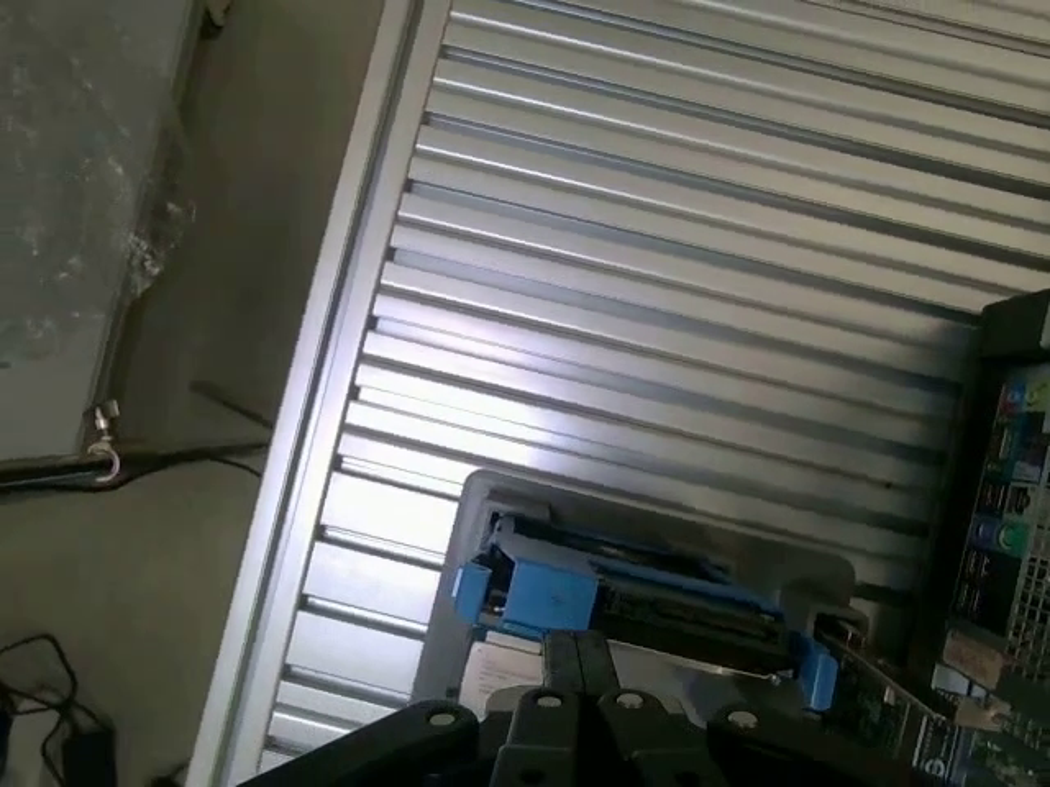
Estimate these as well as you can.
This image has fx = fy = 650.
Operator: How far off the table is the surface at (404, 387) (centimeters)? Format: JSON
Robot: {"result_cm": 0.0}
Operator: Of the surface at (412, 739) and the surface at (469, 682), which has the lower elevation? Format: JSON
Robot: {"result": "surface at (469, 682)"}
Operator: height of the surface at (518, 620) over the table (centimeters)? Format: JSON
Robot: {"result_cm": 16.1}
